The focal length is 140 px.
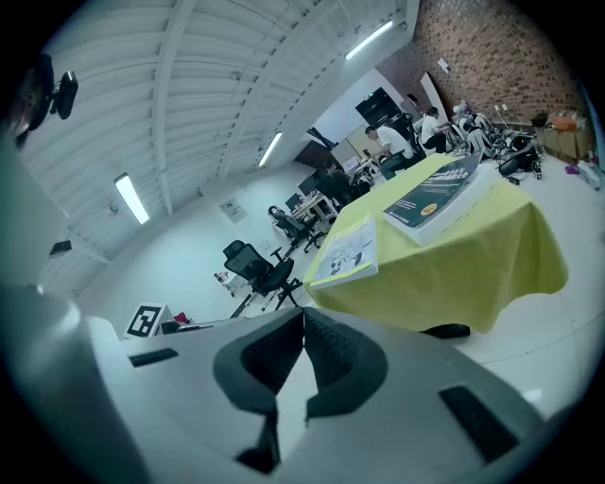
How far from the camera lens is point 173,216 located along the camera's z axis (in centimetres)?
260.1

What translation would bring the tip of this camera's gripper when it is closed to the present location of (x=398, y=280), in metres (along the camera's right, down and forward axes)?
(0.224, 0.038, 0.173)

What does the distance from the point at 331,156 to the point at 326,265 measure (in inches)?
265.15

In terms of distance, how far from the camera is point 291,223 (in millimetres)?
2791

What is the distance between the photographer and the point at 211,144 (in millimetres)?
2197

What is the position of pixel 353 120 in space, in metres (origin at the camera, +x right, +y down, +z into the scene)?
(2.342, -5.482, 5.225)

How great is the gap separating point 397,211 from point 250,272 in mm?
1971

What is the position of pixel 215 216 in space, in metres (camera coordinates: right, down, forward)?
(-2.112, -0.553, 3.133)

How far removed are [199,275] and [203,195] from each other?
1.98 metres

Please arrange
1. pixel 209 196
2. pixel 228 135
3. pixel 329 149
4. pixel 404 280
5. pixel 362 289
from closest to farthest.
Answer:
pixel 404 280
pixel 362 289
pixel 228 135
pixel 209 196
pixel 329 149

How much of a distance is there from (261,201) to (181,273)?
8.924 feet

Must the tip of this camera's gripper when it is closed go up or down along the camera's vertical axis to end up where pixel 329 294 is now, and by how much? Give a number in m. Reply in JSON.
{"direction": "down", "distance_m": 0.118}

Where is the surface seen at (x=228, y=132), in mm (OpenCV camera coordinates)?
(-1484, -2154, 2287)

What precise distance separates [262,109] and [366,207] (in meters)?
3.31

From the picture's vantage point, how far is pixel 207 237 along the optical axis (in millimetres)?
2908

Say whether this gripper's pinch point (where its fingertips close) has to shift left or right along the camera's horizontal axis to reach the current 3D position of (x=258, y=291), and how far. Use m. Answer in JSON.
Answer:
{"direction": "left", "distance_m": 0.546}

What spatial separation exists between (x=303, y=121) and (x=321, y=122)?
9.637 feet

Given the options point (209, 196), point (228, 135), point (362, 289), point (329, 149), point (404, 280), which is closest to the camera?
point (404, 280)

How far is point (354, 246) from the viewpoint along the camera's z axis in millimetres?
385

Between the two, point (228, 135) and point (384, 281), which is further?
point (228, 135)

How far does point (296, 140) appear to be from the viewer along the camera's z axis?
400.9 cm

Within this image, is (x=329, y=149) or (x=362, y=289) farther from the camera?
(x=329, y=149)

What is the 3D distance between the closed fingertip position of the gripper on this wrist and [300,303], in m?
1.80

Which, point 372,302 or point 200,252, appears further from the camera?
point 200,252

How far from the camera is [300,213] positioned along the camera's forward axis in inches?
133.77

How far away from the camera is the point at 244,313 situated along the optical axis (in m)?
2.65

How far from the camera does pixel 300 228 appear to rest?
110.11 inches
